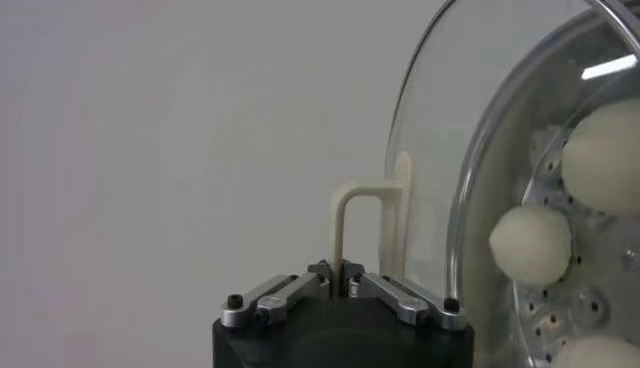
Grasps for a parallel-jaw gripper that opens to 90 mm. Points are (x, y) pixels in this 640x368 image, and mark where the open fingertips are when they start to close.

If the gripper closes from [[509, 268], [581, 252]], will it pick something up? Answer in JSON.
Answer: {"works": true}

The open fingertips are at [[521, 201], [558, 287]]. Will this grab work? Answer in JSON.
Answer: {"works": true}

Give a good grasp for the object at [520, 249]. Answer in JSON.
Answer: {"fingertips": [[522, 200], [552, 292]]}

